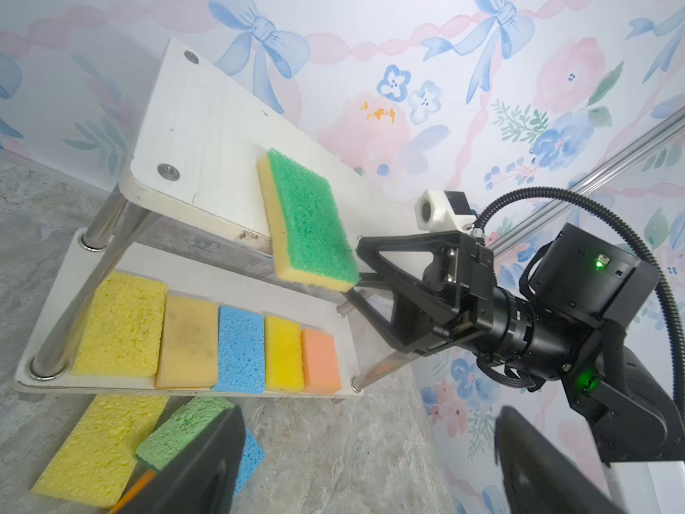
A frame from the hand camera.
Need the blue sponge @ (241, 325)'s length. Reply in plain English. Looks like 11.9 centimetres.
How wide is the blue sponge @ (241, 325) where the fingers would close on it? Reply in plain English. Somewhere near 6.9 centimetres.
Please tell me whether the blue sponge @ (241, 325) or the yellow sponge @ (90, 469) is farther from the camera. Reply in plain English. It's the blue sponge.
